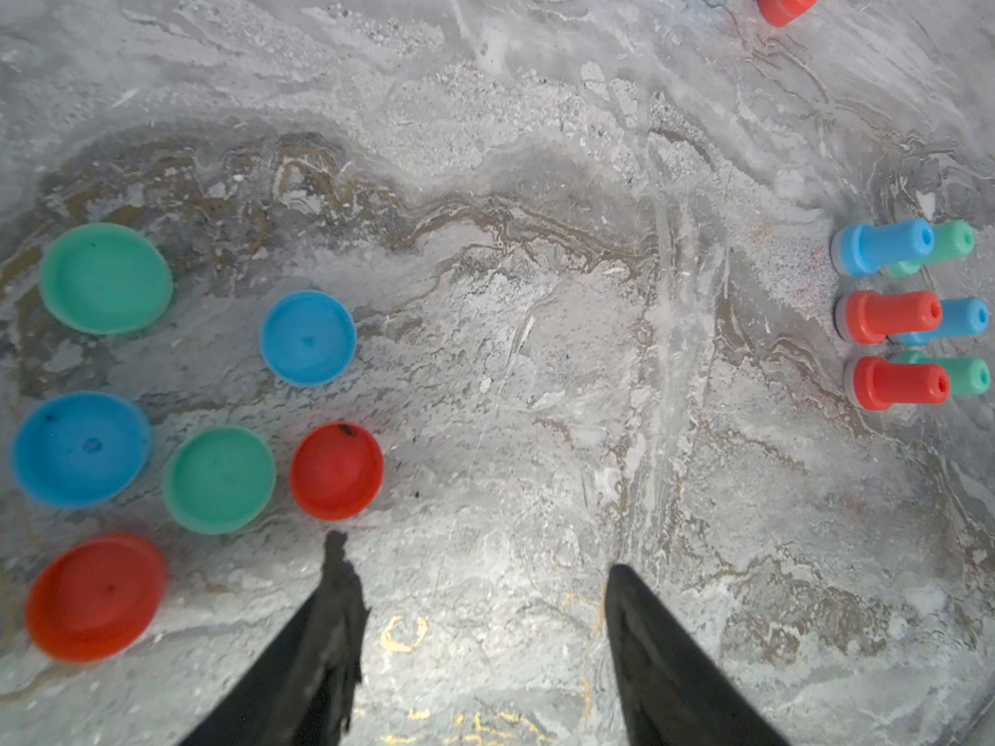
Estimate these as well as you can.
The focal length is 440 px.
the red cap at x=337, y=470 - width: 0.026 m
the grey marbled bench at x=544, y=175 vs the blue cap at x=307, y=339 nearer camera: the blue cap
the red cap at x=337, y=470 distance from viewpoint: 0.132 m
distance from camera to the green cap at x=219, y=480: 0.121 m
